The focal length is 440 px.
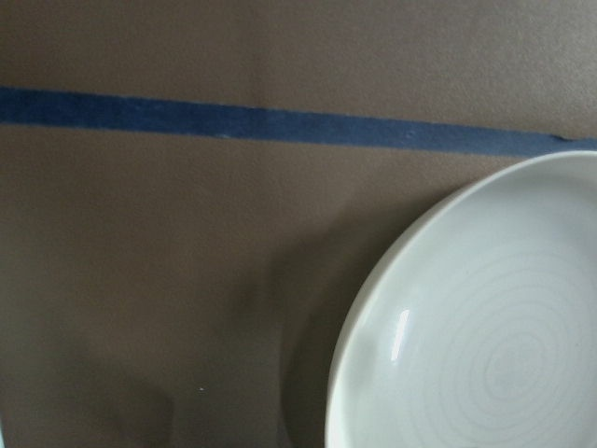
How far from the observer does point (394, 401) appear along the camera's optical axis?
172 mm

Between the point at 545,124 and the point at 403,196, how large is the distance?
6.6 cm

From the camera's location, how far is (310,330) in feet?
0.53

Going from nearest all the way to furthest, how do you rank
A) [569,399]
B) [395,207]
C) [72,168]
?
[72,168] → [395,207] → [569,399]

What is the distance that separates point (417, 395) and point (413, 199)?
3.07 inches

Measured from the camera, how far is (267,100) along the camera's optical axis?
0.14m

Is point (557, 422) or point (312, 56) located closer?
point (312, 56)

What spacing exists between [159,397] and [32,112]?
97 millimetres

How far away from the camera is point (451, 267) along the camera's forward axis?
165mm

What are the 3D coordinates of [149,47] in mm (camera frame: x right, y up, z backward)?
(-43, 54, -128)

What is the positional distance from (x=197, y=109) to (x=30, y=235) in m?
0.06

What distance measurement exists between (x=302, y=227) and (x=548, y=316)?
0.378 feet

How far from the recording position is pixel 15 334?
0.13 m

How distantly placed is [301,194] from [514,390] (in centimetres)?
12.9

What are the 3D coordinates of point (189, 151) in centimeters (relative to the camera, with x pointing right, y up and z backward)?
(-3.4, 2.5, -13.7)

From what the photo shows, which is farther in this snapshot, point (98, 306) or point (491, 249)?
point (491, 249)

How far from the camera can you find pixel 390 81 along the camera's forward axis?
0.15 metres

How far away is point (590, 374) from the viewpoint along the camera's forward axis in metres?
0.20

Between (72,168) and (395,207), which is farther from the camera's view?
(395,207)

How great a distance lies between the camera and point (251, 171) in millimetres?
144

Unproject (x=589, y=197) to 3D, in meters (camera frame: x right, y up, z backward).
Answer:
(0.113, 0.013, -0.170)

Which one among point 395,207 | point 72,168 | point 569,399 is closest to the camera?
point 72,168

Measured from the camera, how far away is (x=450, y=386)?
178mm
